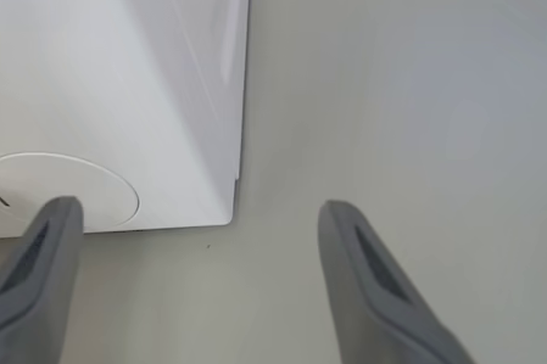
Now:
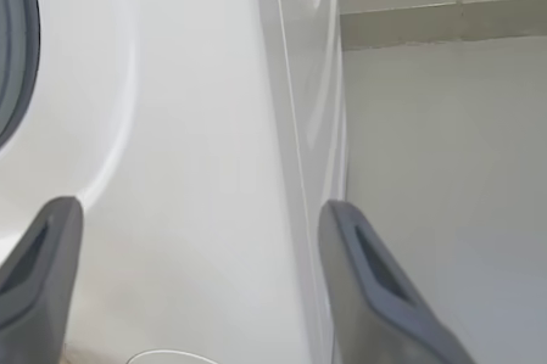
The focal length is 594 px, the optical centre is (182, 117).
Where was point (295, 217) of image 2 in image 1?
out of view
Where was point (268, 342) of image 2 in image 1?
[133, 124]
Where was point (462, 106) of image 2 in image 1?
out of view
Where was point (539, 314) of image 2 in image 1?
[479, 45]
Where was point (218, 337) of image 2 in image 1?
[70, 129]
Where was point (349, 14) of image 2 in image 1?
out of view
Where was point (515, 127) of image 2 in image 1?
out of view
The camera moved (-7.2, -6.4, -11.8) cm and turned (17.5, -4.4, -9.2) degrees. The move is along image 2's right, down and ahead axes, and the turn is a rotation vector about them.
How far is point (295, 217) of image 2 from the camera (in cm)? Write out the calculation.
Match in image 1: out of view, so can't triangulate
Depth ≈ 36.3 cm
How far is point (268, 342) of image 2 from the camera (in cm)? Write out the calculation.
Match in image 1: (133, 124)
Lens distortion: small
Corrected for the turn = (133, 124) rotated by (-17.5, 4.4, 9.2) degrees = (162, 306)
Disparity in x = 162 - 268 = -106 px
Pixels from centre = 162 - 182 = -20 px
Depth = (focal length · move right - pixels from centre · move ahead) / disparity = (594 · (-7.2) - (-20) · (-11.8)) / (-106) = (-4276.8 - 236) / (-106) = -4512.8 / (-106) = 42.6 cm
